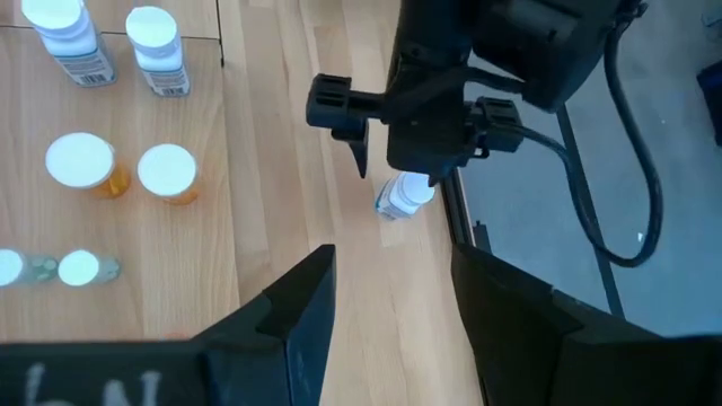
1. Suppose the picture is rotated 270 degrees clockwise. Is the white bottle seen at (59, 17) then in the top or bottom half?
bottom
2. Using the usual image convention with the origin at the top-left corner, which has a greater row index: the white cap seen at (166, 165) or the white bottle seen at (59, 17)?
the white cap
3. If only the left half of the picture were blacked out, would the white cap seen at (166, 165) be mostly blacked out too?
yes
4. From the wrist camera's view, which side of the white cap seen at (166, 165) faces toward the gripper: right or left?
right
